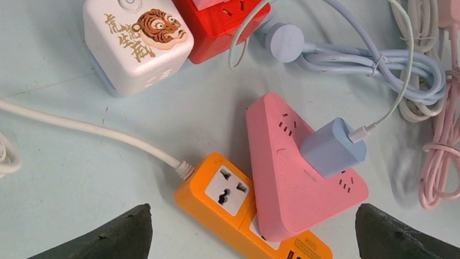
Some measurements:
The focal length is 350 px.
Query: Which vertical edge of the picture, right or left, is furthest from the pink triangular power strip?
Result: left
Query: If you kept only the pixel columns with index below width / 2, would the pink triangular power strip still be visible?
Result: no
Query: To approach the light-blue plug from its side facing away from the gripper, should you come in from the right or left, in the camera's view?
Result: right
